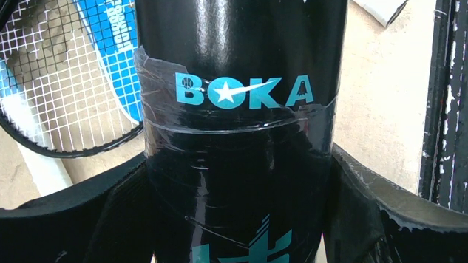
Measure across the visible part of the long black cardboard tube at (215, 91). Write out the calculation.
Actual size ≈ 5.4 cm
Opposite edges: (142, 91), (336, 91)
Apparent size = 336 − 142 = 194 px
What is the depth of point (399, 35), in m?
0.294
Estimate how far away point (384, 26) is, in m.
0.297
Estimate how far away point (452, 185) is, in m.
0.262
